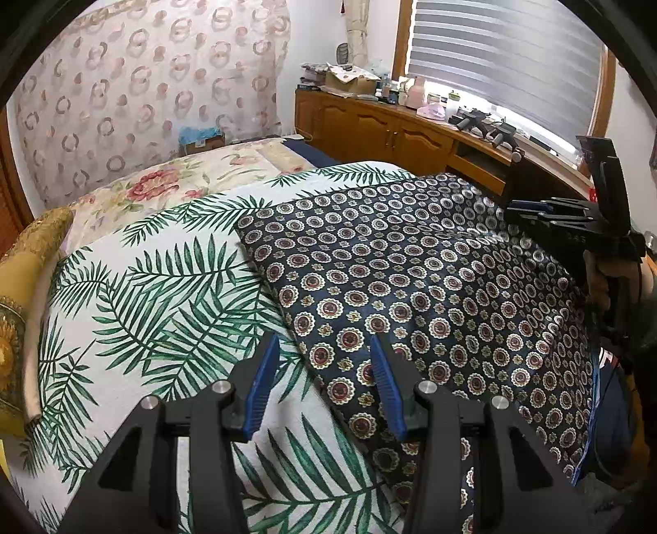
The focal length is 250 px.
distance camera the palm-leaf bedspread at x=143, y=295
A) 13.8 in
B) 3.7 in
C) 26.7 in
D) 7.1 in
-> D) 7.1 in
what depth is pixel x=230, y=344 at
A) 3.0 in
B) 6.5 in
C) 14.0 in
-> B) 6.5 in
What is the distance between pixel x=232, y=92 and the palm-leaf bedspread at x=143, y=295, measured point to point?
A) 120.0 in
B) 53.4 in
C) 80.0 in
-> C) 80.0 in
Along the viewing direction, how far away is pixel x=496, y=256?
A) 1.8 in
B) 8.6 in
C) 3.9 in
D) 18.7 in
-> B) 8.6 in
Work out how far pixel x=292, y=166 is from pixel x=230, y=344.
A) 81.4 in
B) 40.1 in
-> B) 40.1 in
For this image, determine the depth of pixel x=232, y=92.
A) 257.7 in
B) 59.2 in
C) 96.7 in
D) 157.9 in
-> B) 59.2 in
